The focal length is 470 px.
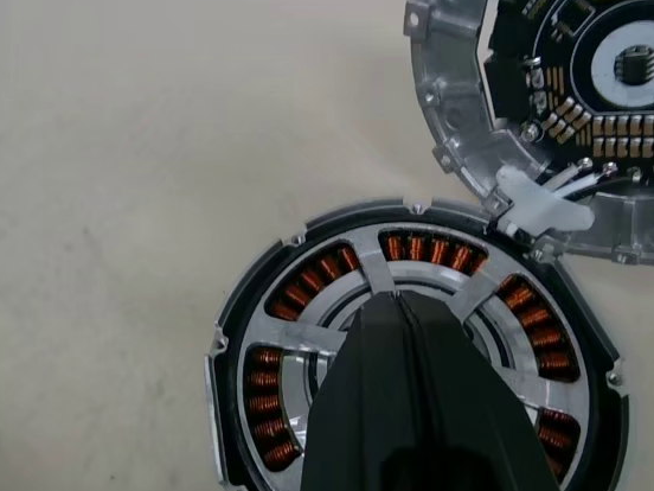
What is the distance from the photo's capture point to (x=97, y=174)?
18.4 centimetres

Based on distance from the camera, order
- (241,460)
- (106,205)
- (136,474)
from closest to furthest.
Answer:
1. (241,460)
2. (136,474)
3. (106,205)

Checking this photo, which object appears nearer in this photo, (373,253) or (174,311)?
(373,253)

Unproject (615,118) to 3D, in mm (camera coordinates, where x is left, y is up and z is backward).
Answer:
(-60, 26, -95)

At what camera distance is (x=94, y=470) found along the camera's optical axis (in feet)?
0.40

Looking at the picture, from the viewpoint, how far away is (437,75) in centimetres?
10.9

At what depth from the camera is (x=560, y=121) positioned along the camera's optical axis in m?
0.10

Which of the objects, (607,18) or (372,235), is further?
(372,235)

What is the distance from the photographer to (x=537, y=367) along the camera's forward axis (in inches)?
4.18

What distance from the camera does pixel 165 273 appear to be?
6.11 inches

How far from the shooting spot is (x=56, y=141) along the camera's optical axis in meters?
0.20

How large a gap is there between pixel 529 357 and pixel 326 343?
0.05 metres

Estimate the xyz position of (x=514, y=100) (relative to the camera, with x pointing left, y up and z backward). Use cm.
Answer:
(-4.2, 3.3, -10.4)

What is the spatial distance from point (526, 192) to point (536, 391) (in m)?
0.05

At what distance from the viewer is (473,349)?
7.3cm

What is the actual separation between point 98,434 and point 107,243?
65 mm

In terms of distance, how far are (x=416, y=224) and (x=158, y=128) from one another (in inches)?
4.93

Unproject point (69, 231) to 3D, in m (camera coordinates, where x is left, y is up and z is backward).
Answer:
(0.092, 0.005, -0.169)

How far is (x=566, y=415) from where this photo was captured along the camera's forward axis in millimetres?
100

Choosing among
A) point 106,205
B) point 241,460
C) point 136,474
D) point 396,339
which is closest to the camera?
point 396,339

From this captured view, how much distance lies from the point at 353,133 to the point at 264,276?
0.09m

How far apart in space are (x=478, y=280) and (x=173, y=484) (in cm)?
9.4

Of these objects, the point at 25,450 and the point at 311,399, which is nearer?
the point at 311,399
